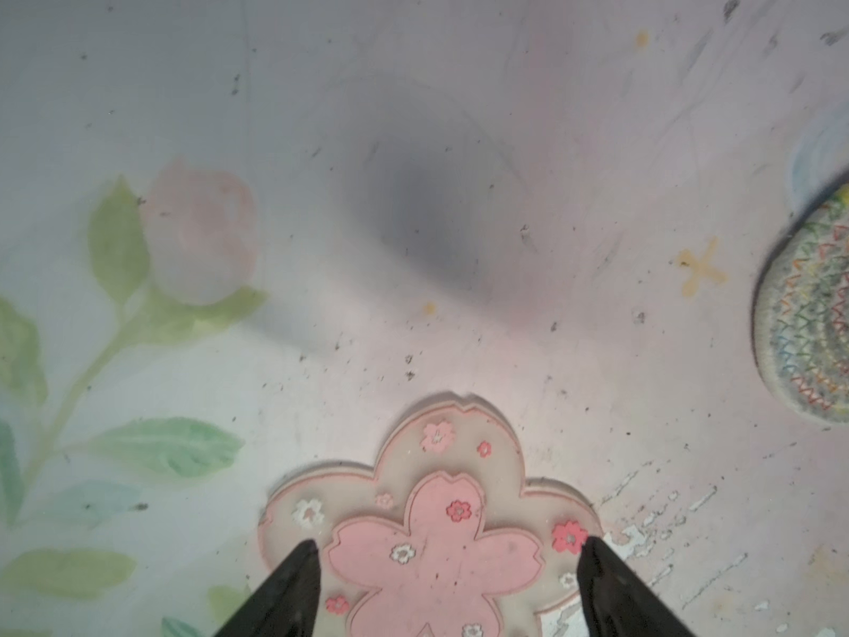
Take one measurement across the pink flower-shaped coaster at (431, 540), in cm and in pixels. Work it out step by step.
True size ≈ 15.2 cm
Edges: (260, 514), (597, 514)
Apparent size = 597 − 260 = 337 px
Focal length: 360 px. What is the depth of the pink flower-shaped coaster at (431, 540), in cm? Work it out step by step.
Distance from the camera = focal length × true size ÷ apparent size = 360 × 15.2 ÷ 337 = 16.2 cm
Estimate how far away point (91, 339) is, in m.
0.127
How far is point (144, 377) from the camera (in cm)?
13.2
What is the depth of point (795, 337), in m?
0.158
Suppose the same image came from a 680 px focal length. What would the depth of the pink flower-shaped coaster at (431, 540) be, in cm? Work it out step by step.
Distance from the camera = focal length × true size ÷ apparent size = 680 × 15.2 ÷ 337 = 30.7 cm
